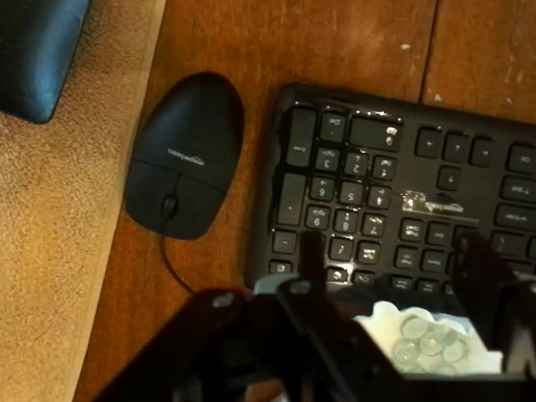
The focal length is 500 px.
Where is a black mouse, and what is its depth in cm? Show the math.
Location: (190, 137)
Edges: (156, 231), (216, 73)
Size in the image = √((216 − 156)² + (231 − 73)²) = 169 px
Real size ≈ 10.5 cm
Depth = focal length × real size / size in the image = 500 × 10.5 / 169 = 31.1 cm
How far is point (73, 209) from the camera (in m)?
0.324
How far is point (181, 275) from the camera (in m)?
0.343
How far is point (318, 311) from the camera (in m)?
0.113
